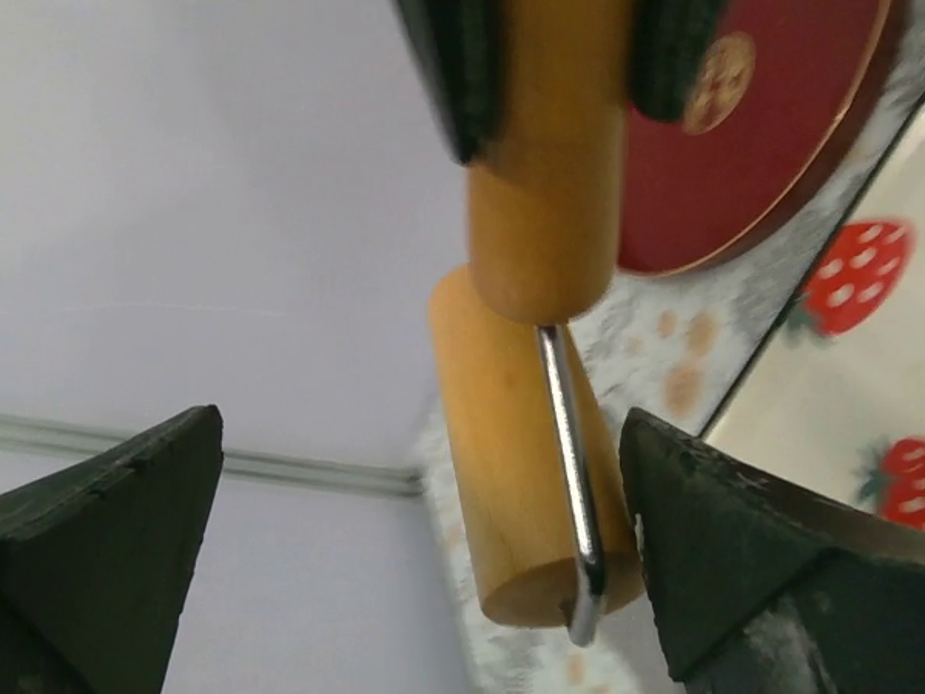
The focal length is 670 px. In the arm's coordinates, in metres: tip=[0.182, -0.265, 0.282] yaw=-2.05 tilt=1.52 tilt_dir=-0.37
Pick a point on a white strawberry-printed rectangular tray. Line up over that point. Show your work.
White strawberry-printed rectangular tray: pixel (901, 400)
Going straight down, the gripper lands at: (476, 425)
Offset right in the picture ≈ -0.043 m (as if seen from straight overhead; perspective puts the point's pixel right of the landing spot)
Offset up in the picture ≈ 0.079 m
Picture right, in the arm's axes = (cos(yaw), sin(yaw)) = (cos(-2.05), sin(-2.05)) = (-0.461, -0.887)
Picture up, in the arm's axes = (-sin(yaw), cos(yaw)) = (0.887, -0.461)
Move = offset right · picture right + offset up · picture up = -0.043 · (-0.461, -0.887) + 0.079 · (0.887, -0.461) = (0.090, 0.002) m
Goal = tip + move = (0.182, -0.265) + (0.090, 0.002) = (0.272, -0.263) m
Length of the move = √(0.090² + 0.002²) = 0.090 m
Lined up to begin with (within 0.02 m)? 0.090 ≥ 0.02, so no
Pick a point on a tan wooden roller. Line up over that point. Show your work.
Tan wooden roller: pixel (487, 355)
Going straight down, the gripper lands at: (476, 425)
Offset right in the picture ≈ 0.001 m
Offset up in the picture ≈ 0.019 m
Picture right, in the arm's axes = (cos(yaw), sin(yaw)) = (cos(-2.05), sin(-2.05)) = (-0.461, -0.887)
Picture up, in the arm's axes = (-sin(yaw), cos(yaw)) = (0.887, -0.461)
Move = offset right · picture right + offset up · picture up = 0.001 · (-0.461, -0.887) + 0.019 · (0.887, -0.461) = (0.016, -0.010) m
Goal = tip + move = (0.182, -0.265) + (0.016, -0.010) = (0.198, -0.275) m
Length of the move = √(0.016² + (-0.010)²) = 0.019 m
Lined up to begin with (within 0.02 m)? 0.019 < 0.02, so yes
